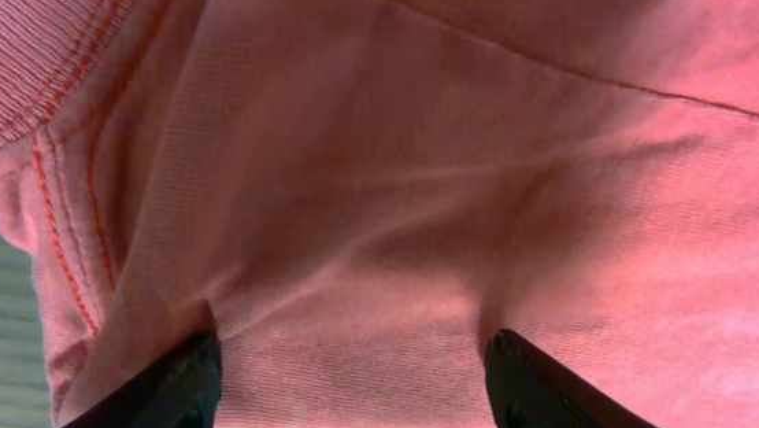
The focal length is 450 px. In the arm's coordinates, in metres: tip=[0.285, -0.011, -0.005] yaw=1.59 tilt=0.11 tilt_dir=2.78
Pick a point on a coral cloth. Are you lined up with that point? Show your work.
Coral cloth: at (385, 152)
Going straight down, the gripper lands at: (349, 338)
Gap right in the picture ≈ 0.007 m
Gap up in the picture ≈ 0.043 m
Picture right, in the arm's axes = (cos(yaw), sin(yaw)) = (cos(1.59), sin(1.59)) = (-0.019, 1.000)
Picture up, in the arm's axes = (-sin(yaw), cos(yaw)) = (-1.000, -0.019)
Move = gap right × picture right + gap up × picture up = 0.007 × (-0.019, 1.000) + 0.043 × (-1.000, -0.019) = (-0.043, 0.006) m
New position = tip + move = (0.285, -0.011) + (-0.043, 0.006) = (0.242, -0.005) m
Length of the move = √((-0.043)² + 0.006²) = 0.043 m
Lined up (within 0.02 m)? 0.043 ≥ 0.02, so no
